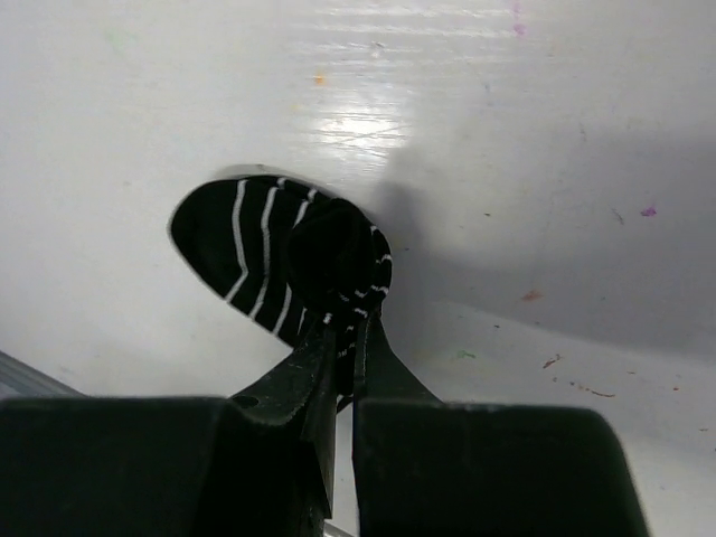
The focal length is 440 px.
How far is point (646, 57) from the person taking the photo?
92 mm

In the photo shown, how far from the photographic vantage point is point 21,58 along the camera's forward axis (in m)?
0.19

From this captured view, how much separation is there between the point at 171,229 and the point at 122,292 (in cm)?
11.7

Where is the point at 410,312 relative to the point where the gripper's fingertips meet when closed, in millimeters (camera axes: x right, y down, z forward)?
(21, -1, 16)

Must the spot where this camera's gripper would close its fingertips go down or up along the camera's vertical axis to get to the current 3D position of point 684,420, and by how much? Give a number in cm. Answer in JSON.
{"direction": "down", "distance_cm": 3.0}

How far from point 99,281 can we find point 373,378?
257mm

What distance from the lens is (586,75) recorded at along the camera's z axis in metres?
0.10

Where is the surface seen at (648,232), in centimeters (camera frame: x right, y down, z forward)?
(7.2, -0.9, 11.1)

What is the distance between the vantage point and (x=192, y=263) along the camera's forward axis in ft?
0.63

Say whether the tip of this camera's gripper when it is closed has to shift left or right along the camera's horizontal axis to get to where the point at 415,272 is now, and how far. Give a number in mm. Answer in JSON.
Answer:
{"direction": "right", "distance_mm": 22}

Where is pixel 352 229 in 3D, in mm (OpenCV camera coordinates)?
(-4, -11, 139)

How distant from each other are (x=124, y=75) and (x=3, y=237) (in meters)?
0.23

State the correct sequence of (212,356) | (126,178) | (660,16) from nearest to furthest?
(660,16)
(126,178)
(212,356)

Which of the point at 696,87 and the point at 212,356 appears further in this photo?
the point at 212,356

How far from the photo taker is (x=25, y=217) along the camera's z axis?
277mm

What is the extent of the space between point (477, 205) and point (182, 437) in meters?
0.11

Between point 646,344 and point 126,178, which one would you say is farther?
point 126,178

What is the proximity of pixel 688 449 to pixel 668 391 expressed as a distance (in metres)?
0.03

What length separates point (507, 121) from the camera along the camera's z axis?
0.368 ft

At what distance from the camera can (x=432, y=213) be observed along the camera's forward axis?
0.14 metres

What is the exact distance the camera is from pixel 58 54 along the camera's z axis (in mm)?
177

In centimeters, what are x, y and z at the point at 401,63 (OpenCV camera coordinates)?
(0.9, -5.4, 11.6)

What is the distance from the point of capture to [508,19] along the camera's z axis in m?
0.10

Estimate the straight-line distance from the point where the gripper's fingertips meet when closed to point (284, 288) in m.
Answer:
0.04

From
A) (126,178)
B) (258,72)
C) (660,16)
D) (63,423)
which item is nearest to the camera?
(63,423)

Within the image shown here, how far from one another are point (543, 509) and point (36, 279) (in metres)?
0.40
